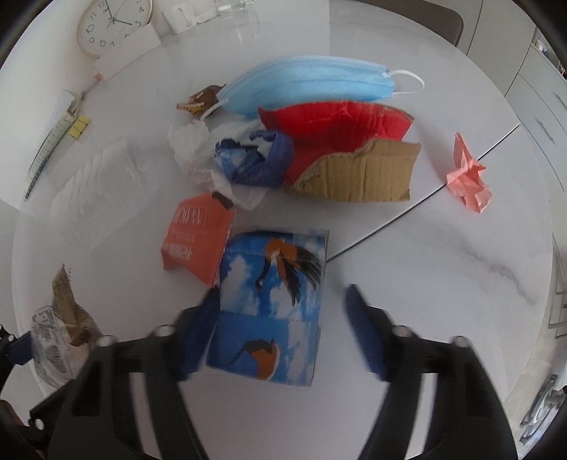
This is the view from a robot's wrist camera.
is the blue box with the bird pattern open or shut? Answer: shut
Tell me the distance from the camera to the blue bird-print box @ (273, 283). Roughly is fine. Answer: 0.10 m
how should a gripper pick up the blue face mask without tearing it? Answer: pinch the fabric gently, avoid yanking the loops
whether point (160, 160) is farther from the viewer than point (200, 88) Answer: No
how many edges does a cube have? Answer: 12 edges
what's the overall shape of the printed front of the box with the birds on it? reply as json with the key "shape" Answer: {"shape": "rectangle"}
